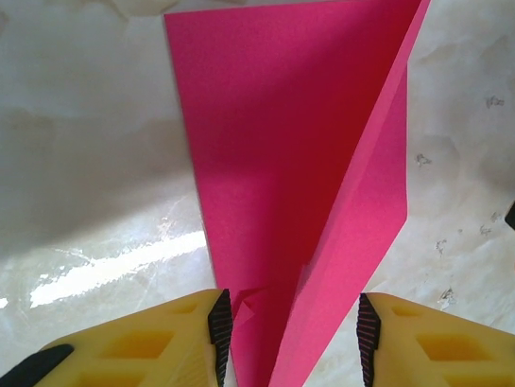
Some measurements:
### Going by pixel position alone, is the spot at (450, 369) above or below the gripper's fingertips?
below

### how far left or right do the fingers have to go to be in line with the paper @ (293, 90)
1 mm to the left

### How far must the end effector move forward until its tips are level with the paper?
about 58 mm

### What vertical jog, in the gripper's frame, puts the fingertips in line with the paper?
41 mm up

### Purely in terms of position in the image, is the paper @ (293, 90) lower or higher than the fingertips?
higher

